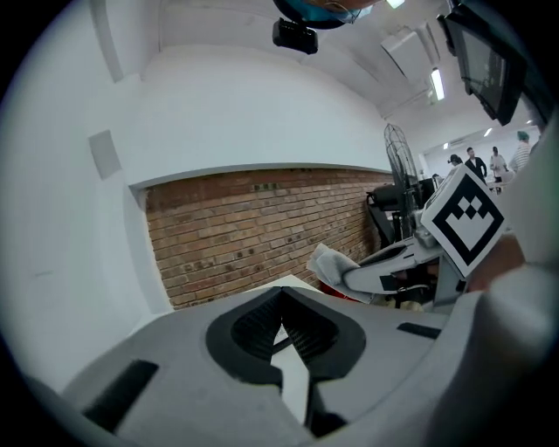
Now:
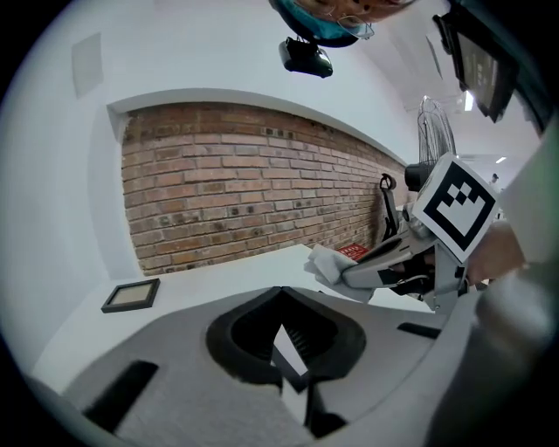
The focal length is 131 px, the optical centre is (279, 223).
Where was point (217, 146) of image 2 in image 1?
[219, 207]
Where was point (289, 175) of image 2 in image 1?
[278, 218]
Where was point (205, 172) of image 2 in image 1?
[214, 229]
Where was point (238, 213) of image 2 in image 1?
[242, 255]
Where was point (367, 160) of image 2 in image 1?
[349, 183]
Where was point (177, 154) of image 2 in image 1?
[191, 218]
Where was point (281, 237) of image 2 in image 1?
[279, 269]
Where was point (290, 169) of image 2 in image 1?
[278, 213]
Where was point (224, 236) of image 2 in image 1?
[234, 274]
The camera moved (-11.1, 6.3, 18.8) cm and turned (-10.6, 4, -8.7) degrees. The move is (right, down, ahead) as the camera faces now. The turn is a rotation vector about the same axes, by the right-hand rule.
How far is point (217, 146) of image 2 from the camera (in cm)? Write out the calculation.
In image 1: (219, 207)
Lens distortion: too large to triangulate
Depth by eye ≈ 52.6 cm
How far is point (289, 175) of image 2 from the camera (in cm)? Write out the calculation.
In image 1: (278, 218)
Lens distortion: small
Corrected for the turn = (278, 218) rotated by (10.6, -4, 8.7) degrees = (271, 193)
Shift in x = 271 - 289 = -18 px
Pixels from centre = 271 - 279 = -8 px
Depth = (focal length · move right - pixels from centre · move ahead) / shift = (131 · (-11.1) - (-8) · 18.8) / (-18) = (-1454.1 - (-150.4)) / (-18) = -1303.7 / (-18) = 72.4 cm
